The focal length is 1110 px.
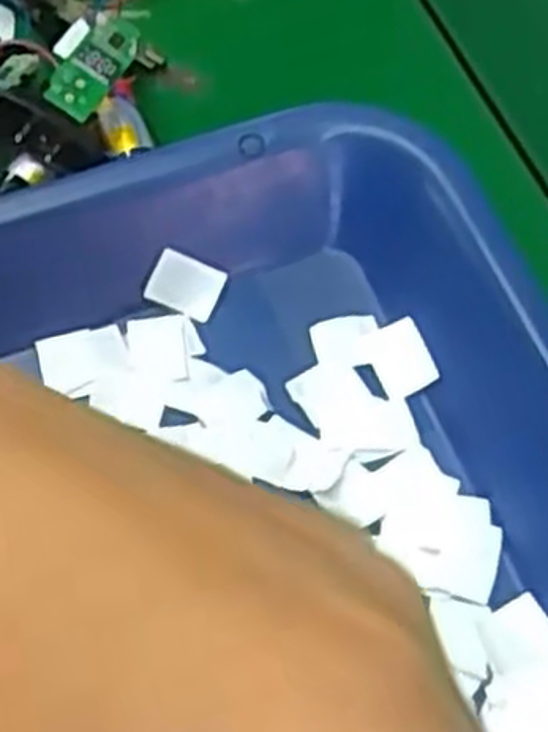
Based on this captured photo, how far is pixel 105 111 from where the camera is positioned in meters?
0.33

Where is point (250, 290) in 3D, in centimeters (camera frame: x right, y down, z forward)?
(-0.7, -2.2, 31.7)

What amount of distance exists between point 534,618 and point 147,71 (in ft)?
0.66

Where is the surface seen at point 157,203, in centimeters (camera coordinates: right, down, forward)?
(-3.2, -4.5, 30.2)

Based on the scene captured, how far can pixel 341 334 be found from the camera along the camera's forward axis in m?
0.31

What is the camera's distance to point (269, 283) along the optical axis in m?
0.32

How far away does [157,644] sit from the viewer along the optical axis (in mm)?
130

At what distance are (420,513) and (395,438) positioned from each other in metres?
0.02

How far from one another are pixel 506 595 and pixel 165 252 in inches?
4.98

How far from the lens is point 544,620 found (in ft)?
0.91

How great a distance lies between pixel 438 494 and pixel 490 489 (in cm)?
1.4

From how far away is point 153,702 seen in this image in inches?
5.06

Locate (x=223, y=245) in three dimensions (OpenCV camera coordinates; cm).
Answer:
(-1.4, -3.4, 31.3)

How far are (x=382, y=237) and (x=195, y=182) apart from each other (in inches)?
2.26

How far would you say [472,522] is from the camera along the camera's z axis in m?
0.29

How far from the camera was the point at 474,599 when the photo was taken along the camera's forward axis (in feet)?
0.92

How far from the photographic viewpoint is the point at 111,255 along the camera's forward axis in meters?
0.30
